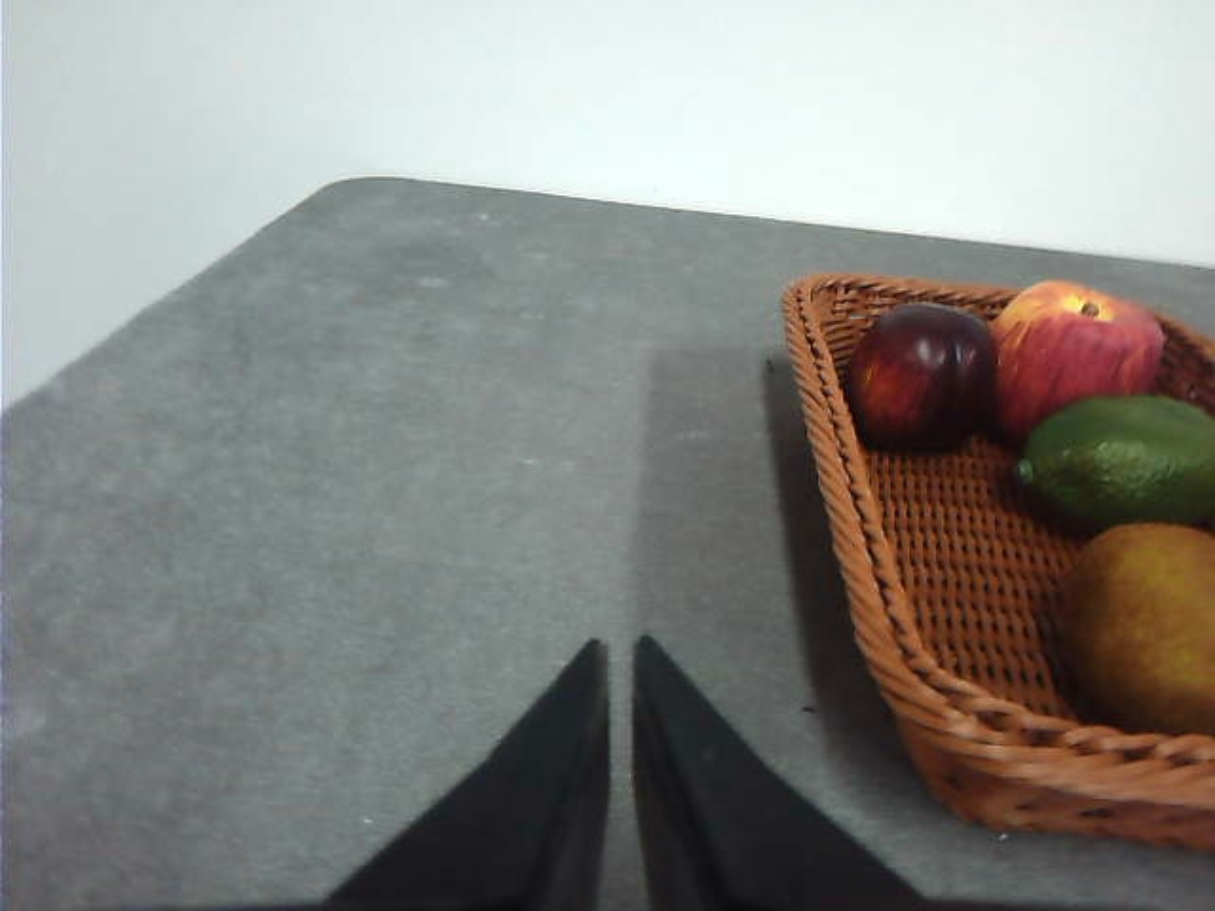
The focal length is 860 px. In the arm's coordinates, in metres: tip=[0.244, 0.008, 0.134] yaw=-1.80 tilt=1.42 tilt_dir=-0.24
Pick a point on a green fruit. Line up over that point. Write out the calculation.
Green fruit: at (1115, 460)
Spot straight below the gripper: below the picture
Gap right in the picture ≈ 0.186 m
Gap up in the picture ≈ 0.185 m
Picture right, in the arm's axes = (cos(yaw), sin(yaw)) = (cos(-1.80), sin(-1.80)) = (-0.227, -0.974)
Picture up, in the arm's axes = (-sin(yaw), cos(yaw)) = (0.974, -0.227)
Move = gap right × picture right + gap up × picture up = 0.186 × (-0.227, -0.974) + 0.185 × (0.974, -0.227) = (0.138, -0.223) m
New position = tip + move = (0.244, 0.008) + (0.138, -0.223) = (0.382, -0.215) m
Distance to move = √(0.138² + (-0.223)²) = 0.262 m
Lined up before moving (within 0.02 m)? 0.262 ≥ 0.02, so no
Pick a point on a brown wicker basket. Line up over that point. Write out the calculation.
Brown wicker basket: at (952, 570)
Spot straight below the gripper: below the picture
Gap right in the picture ≈ 0.130 m
Gap up in the picture ≈ 0.168 m
Picture right, in the arm's axes = (cos(yaw), sin(yaw)) = (cos(-1.80), sin(-1.80)) = (-0.227, -0.974)
Picture up, in the arm's axes = (-sin(yaw), cos(yaw)) = (0.974, -0.227)
Move = gap right × picture right + gap up × picture up = 0.130 × (-0.227, -0.974) + 0.168 × (0.974, -0.227) = (0.134, -0.165) m
New position = tip + move = (0.244, 0.008) + (0.134, -0.165) = (0.378, -0.157) m
Distance to move = √(0.134² + (-0.165)²) = 0.213 m
Lined up before moving (within 0.02 m)? 0.213 ≥ 0.02, so no
